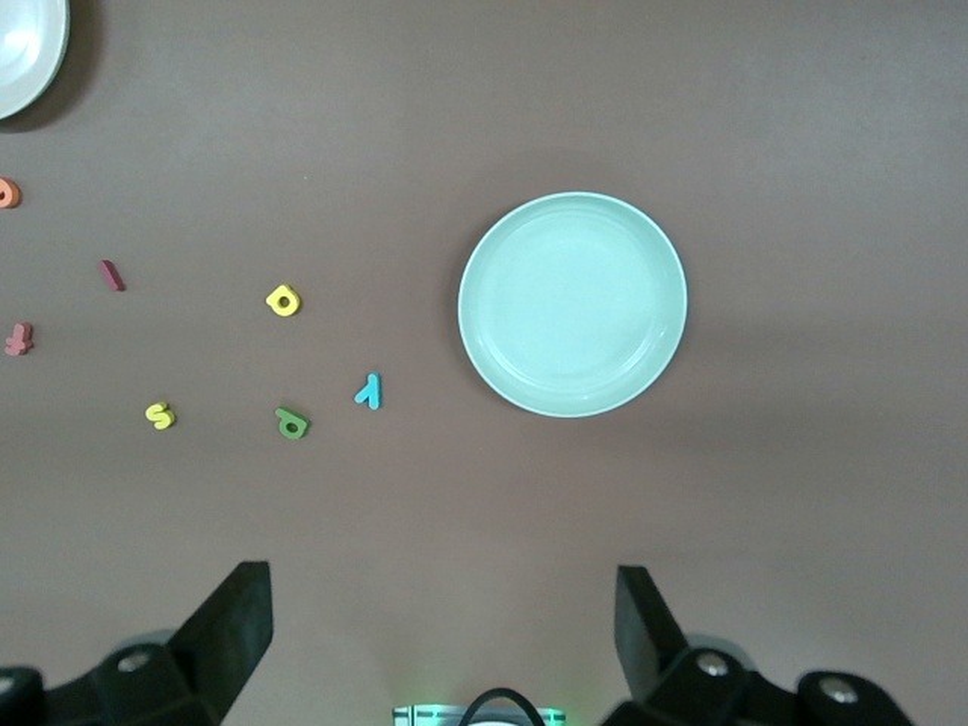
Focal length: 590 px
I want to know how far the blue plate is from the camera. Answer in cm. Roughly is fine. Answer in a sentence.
That's 52 cm.

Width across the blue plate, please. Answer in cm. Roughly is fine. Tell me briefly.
Just about 20 cm.

